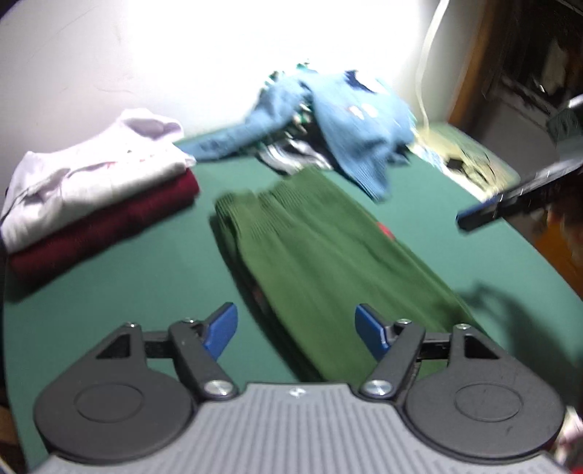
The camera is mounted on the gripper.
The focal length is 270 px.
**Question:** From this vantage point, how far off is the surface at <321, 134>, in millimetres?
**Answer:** It's 430mm away.

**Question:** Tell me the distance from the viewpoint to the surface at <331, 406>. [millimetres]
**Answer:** It's 53mm away.

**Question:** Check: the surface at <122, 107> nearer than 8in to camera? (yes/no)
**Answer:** No.

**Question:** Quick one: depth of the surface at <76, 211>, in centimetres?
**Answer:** Roughly 21cm.

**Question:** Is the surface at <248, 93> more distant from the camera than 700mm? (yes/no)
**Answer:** No.

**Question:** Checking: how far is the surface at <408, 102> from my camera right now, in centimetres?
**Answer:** The depth is 88cm.

